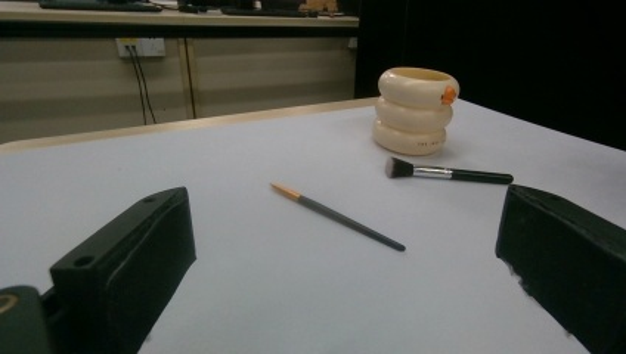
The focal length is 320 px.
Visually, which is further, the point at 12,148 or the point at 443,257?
the point at 12,148

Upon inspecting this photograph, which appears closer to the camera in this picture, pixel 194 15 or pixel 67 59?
pixel 67 59

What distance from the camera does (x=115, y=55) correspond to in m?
1.27

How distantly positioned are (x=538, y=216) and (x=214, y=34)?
1193 mm

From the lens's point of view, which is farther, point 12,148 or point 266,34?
point 266,34

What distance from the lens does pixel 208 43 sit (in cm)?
146.5

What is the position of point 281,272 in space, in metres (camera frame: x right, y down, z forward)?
(-0.024, 0.070, 0.238)

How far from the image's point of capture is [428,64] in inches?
55.60

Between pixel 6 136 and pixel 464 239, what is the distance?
1.59 metres

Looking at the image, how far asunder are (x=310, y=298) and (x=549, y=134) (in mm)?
531

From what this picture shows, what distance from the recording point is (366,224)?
0.29 metres

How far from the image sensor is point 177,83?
1456 mm

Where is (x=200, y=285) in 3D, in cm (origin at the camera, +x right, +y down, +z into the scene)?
(-7.9, 7.5, 22.3)

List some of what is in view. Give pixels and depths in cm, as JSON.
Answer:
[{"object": "cream ringed cup", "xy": [415, 111], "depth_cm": 39.7}, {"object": "black makeup brush", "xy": [446, 173], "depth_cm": 37.4}, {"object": "thin pencil-like brush", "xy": [337, 216], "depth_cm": 29.5}]

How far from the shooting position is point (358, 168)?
0.39 meters

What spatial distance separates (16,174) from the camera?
1.088 feet

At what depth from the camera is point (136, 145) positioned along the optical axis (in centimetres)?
40.6

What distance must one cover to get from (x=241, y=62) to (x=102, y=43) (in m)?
0.58
